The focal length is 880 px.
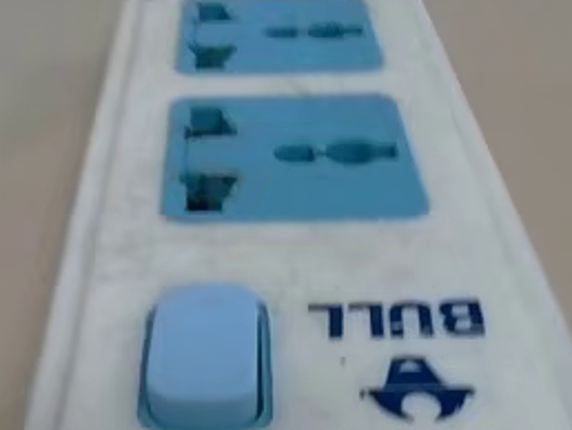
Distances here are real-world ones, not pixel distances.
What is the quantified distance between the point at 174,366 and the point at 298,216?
3.2 centimetres

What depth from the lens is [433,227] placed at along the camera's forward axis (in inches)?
4.14

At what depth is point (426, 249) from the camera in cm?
10.1

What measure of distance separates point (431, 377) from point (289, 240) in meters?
0.025

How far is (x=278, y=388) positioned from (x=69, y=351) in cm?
2.2

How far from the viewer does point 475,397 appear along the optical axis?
0.268ft

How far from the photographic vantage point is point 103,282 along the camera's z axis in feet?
0.311

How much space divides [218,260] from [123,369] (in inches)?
0.78

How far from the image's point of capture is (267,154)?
0.118 metres

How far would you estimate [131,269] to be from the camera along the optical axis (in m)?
0.097

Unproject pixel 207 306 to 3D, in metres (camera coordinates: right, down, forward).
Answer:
(-0.008, 0.009, 0.087)

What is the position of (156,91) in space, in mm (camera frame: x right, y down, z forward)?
(-20, -18, 134)

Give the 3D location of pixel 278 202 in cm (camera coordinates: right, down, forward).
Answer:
(-0.1, -0.1, 10.8)

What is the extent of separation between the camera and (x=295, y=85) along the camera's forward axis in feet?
0.444

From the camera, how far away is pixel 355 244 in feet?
0.332

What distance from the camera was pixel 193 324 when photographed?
8.5cm
